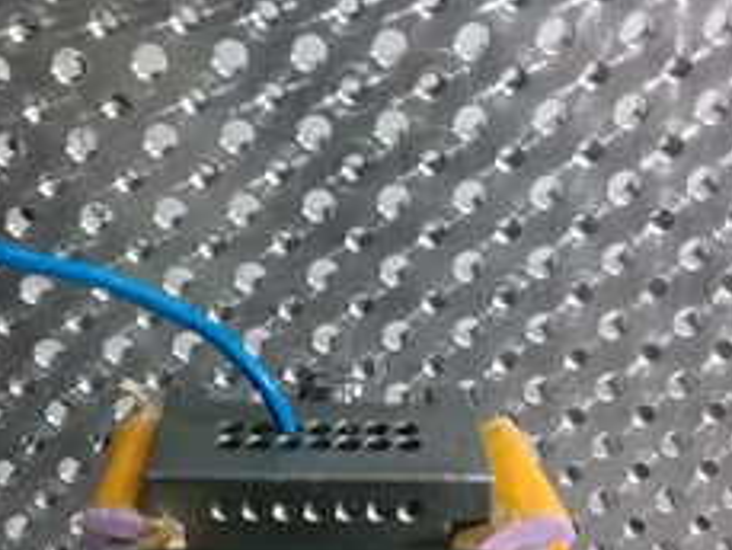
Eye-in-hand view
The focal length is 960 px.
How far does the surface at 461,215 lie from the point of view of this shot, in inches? Approximately 10.2 inches.
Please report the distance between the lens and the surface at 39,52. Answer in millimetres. Approximately 239 millimetres.
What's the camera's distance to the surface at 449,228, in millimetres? Approximately 260 millimetres.
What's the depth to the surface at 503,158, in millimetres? I'd say 256 millimetres.
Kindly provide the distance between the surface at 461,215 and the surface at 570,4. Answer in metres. Estimated: 0.058 metres.
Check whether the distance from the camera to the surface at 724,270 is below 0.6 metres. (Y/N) Y
